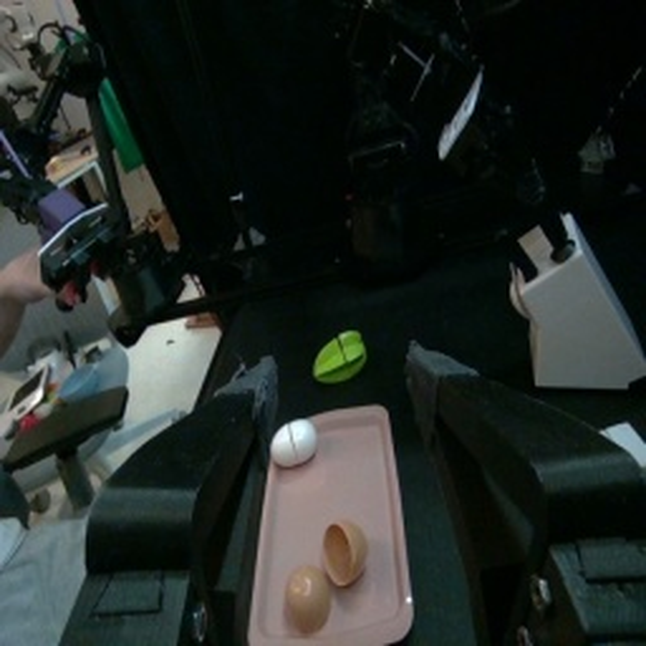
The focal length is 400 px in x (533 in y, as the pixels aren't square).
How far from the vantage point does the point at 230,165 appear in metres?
0.898

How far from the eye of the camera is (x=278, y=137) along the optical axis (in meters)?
0.887

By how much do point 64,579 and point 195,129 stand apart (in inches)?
27.64

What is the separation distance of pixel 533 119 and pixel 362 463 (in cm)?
70.1

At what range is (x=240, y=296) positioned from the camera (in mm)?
835

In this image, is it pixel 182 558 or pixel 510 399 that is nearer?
pixel 182 558

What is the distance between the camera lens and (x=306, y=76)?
826 millimetres

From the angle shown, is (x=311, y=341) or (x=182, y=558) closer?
(x=182, y=558)

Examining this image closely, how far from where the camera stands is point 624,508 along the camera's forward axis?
0.070 metres

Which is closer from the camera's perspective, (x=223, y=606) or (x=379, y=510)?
(x=223, y=606)

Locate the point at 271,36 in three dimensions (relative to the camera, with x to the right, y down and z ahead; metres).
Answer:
(-0.109, -0.434, 0.800)

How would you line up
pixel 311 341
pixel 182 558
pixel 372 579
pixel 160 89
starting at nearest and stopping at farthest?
pixel 182 558
pixel 372 579
pixel 311 341
pixel 160 89

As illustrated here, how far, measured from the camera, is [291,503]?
0.451 m

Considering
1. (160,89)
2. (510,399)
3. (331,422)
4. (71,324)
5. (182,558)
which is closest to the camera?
(182,558)

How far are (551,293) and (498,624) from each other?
0.389 meters

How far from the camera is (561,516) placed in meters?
0.070

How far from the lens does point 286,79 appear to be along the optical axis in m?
0.832

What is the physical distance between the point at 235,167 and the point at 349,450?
627 millimetres

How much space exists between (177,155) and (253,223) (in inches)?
8.73

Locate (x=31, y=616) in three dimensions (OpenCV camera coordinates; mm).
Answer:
(-397, 300, 532)

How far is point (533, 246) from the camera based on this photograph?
1.432 feet

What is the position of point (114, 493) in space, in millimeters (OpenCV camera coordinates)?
(-39, 24, 73)

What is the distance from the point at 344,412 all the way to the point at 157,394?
181.8 cm
